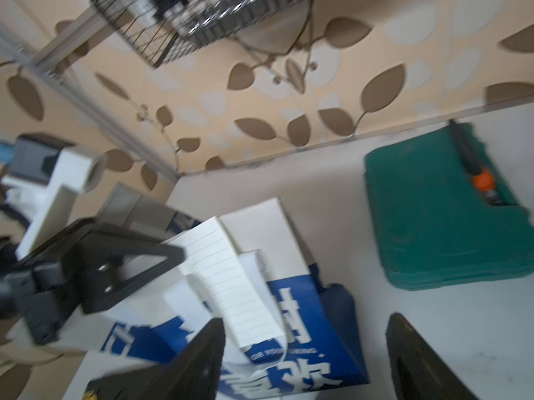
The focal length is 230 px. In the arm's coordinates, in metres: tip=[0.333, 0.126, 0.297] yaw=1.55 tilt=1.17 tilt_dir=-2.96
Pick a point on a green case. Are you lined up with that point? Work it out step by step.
Green case: pixel (449, 239)
Where the gripper would land, going straight down: (393, 373)
Gap right in the picture ≈ 0.107 m
Gap up in the picture ≈ 0.130 m
Picture right, in the arm's axes = (cos(yaw), sin(yaw)) = (cos(1.55), sin(1.55)) = (0.021, 1.000)
Picture up, in the arm's axes = (-sin(yaw), cos(yaw)) = (-1.000, 0.021)
Move = gap right · picture right + gap up · picture up = 0.107 · (0.021, 1.000) + 0.130 · (-1.000, 0.021) = (-0.128, 0.110) m
Target = tip + move = (0.333, 0.126) + (-0.128, 0.110) = (0.205, 0.236) m
Distance to move = √((-0.128)² + 0.110²) = 0.169 m
Lined up (within 0.02 m)? 0.169 ≥ 0.02, so no
